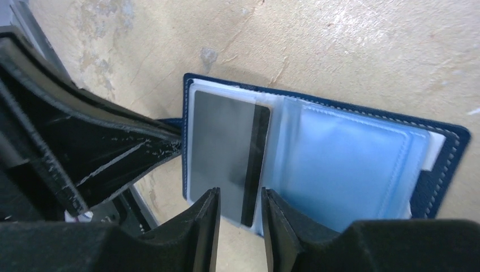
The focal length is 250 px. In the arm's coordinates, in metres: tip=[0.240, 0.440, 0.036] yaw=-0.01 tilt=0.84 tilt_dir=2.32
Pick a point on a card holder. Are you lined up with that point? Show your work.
Card holder: pixel (422, 133)
Going straight down, the gripper lands at: (253, 192)
Gap right in the image ≈ 0.085 m
Gap up in the image ≈ 0.045 m
Image right, in the arm's axes = (cos(yaw), sin(yaw)) = (cos(-0.01), sin(-0.01)) = (1.000, -0.010)
Image up, in the arm's axes = (-sin(yaw), cos(yaw)) = (0.010, 1.000)
Move = gap right × image right + gap up × image up = 0.085 × (1.000, -0.010) + 0.045 × (0.010, 1.000) = (0.085, 0.044) m
Target = tip + move = (0.240, 0.440) + (0.085, 0.044) = (0.325, 0.484) m
Length of the move = √(0.085² + 0.044²) = 0.096 m
Lined up (within 0.02 m)? 0.096 ≥ 0.02, so no
